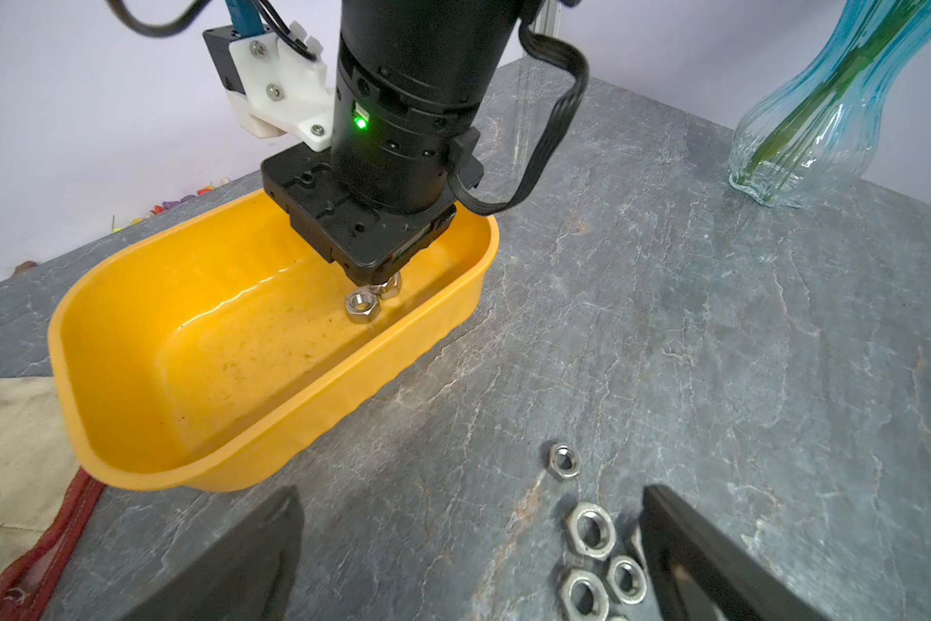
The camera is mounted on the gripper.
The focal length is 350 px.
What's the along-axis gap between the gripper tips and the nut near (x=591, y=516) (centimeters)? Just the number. 6.1
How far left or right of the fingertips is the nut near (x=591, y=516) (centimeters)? 6.9 right
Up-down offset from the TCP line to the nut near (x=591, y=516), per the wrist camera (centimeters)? 9.7 down
